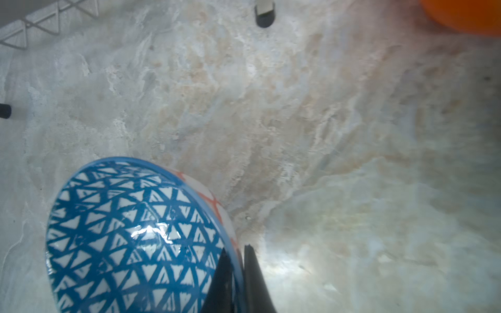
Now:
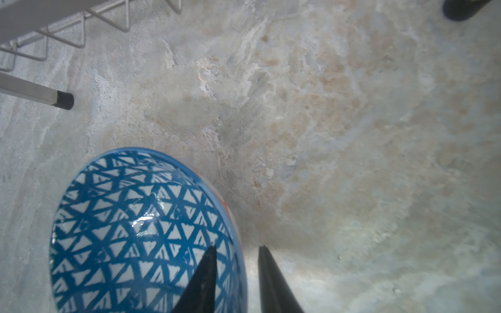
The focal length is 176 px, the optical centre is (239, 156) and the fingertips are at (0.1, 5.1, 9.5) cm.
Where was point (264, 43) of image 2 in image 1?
[151, 51]
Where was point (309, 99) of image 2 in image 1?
[183, 89]
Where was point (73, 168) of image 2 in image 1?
[14, 168]
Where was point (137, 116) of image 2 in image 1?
[63, 117]
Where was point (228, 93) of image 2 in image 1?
[129, 90]
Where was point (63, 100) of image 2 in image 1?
[2, 111]
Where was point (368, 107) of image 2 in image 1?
[220, 91]
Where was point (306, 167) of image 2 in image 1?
[185, 139]
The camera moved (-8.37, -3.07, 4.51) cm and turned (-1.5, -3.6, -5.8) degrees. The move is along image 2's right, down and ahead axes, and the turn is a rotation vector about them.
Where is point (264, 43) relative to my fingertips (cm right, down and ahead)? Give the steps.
In image 1: (151, 51)
Lens distortion: small
With the camera's turn undone = (151, 51) rotated by (1.5, 3.6, 5.8) degrees = (174, 40)
Parallax in x = 174 - 264 = -90 px
Pixels from centre = 174 - 239 = -65 px
Depth = (focal length * move right - pixels from centre * move ahead) / parallax = (176 * (-8.37) - (-65) * 4.51) / (-90) = (-1473.12 - (-293.15)) / (-90) = -1179.97 / (-90) = 13.1 cm
Right of the camera ~ 1.9 cm
Down from the camera ~ -7.9 cm
From the fingertips = (right, down, depth) - fingertips = (1.9, -7.9, 13.1) - (0.1, 5.1, 9.5) = (1.8, -13.0, 3.6) cm
Between the fingers? no
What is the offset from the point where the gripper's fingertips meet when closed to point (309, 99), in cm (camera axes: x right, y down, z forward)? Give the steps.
In image 1: (183, 89)
Lens distortion: small
With the camera's turn undone = (183, 89) rotated by (1.5, 3.6, 5.8) degrees = (202, 80)
Parallax in x = 202 - 309 = -107 px
Pixels from centre = 202 - 239 = -37 px
Depth = (focal length * move right - pixels from centre * move ahead) / parallax = (176 * (-8.37) - (-37) * 4.51) / (-107) = (-1473.12 - (-166.87)) / (-107) = -1306.25 / (-107) = 12.2 cm
Right of the camera ~ 4.8 cm
Down from the camera ~ -3.7 cm
From the fingertips = (right, down, depth) - fingertips = (4.8, -3.7, 12.2) - (0.1, 5.1, 9.5) = (4.7, -8.8, 2.7) cm
Between the fingers? no
